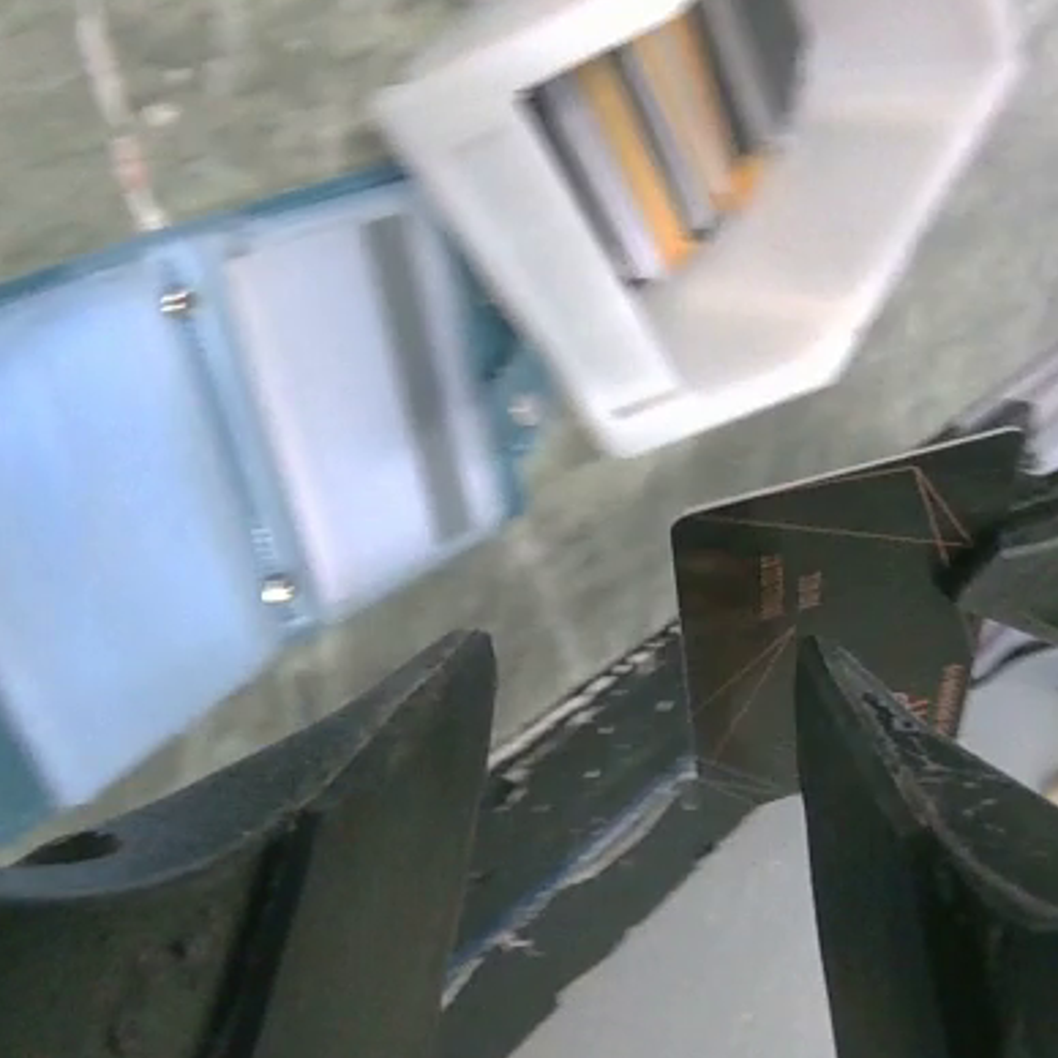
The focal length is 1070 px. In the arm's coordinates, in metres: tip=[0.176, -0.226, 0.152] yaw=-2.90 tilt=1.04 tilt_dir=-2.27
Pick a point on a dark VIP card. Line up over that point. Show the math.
Dark VIP card: at (841, 557)
Where the gripper would land: (187, 485)
Gap right in the image ≈ 0.026 m
Gap up in the image ≈ 0.008 m (measured in the arm's xy plane; from this camera angle, the point appears below the landing spot)
Image right, in the arm's axes = (cos(yaw), sin(yaw)) = (cos(-2.90), sin(-2.90)) = (-0.971, -0.239)
Image up, in the arm's axes = (-sin(yaw), cos(yaw)) = (0.239, -0.971)
Move = gap right · image right + gap up · image up = 0.026 · (-0.971, -0.239) + 0.008 · (0.239, -0.971) = (-0.023, -0.014) m
Target = tip + move = (0.176, -0.226) + (-0.023, -0.014) = (0.153, -0.240) m
Distance to move = √((-0.023)² + (-0.014)²) = 0.027 m
Lined up before moving (within 0.02 m)? 0.027 ≥ 0.02, so no
